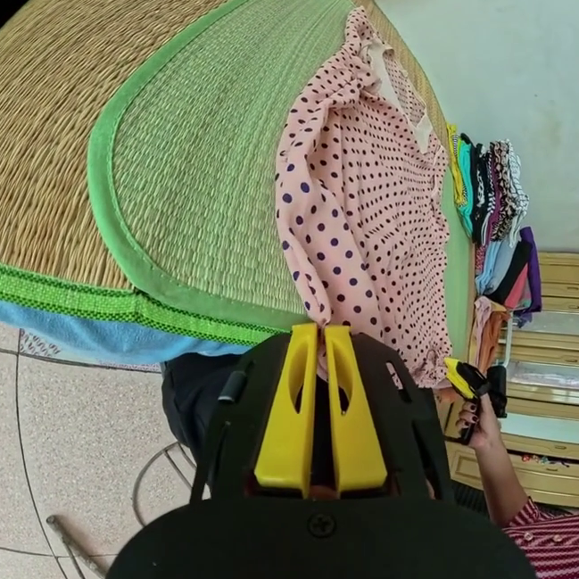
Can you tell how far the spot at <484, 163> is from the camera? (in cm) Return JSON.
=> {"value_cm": 75.3}
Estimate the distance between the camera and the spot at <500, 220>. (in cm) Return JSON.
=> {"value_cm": 73.1}
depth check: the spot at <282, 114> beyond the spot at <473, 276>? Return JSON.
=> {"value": false}
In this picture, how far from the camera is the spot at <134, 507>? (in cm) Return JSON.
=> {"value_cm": 50.6}
